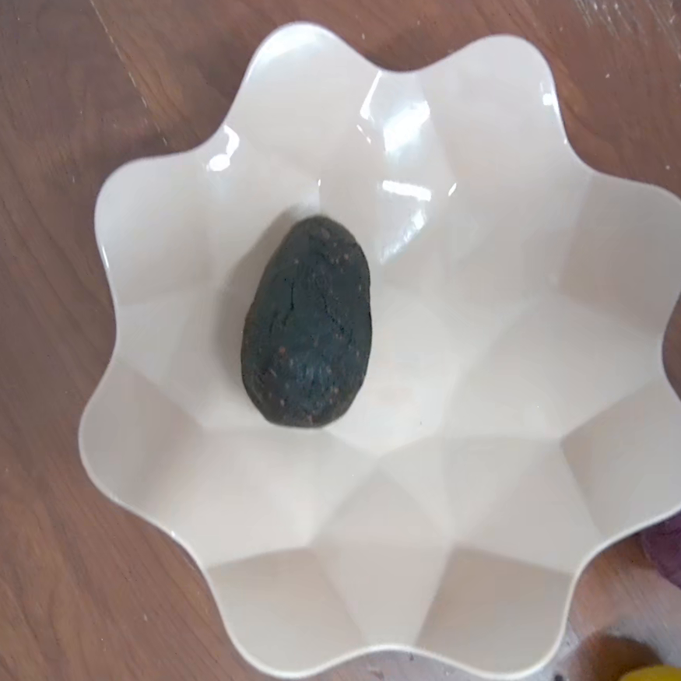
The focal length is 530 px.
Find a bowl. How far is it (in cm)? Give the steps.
Location: (529, 380)
Opposite edges: (378, 652), (416, 71)
Apparent size = √((416 − 378)² + (652 − 71)²) = 582 px
True size ≈ 25.1 cm
Distance from the camera = focal length × true size / apparent size = 530 × 25.1 / 582 = 22.9 cm
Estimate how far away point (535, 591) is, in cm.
20.7
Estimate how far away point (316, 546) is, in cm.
23.7
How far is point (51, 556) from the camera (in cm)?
25.3
